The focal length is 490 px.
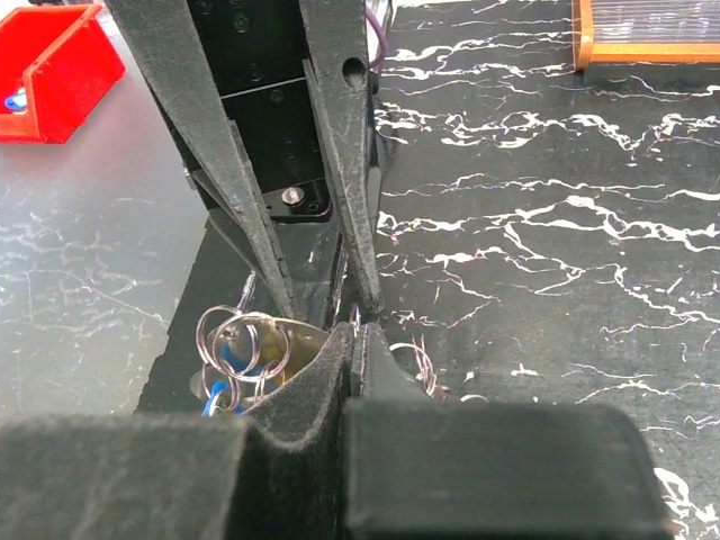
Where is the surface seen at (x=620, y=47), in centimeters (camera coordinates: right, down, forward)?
(25.3, -21.5, 46.0)

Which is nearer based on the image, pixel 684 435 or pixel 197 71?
pixel 197 71

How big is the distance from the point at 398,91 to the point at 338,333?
0.44 meters

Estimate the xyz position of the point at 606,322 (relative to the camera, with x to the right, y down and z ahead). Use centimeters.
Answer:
(16.7, 3.5, 32.0)

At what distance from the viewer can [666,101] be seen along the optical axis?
0.44 meters

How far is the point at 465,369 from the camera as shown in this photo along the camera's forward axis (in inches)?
12.49

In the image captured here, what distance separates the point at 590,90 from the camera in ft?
1.53

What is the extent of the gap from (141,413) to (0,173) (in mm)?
374

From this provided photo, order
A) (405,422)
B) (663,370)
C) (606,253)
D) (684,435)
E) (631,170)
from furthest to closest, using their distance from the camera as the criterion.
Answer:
(631,170), (606,253), (663,370), (684,435), (405,422)

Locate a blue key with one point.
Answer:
[217, 388]

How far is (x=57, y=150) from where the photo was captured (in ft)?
1.81

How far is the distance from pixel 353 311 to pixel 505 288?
4.38 inches

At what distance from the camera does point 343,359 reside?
108 mm

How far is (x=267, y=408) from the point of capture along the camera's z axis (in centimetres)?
8.2

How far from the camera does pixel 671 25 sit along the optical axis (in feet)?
1.64

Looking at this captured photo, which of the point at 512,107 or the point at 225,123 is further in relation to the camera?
the point at 512,107

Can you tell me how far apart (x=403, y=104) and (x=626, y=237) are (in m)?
0.26

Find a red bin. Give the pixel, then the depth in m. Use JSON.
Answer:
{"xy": [28, 73], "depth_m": 0.501}

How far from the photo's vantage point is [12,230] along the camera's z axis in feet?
1.57
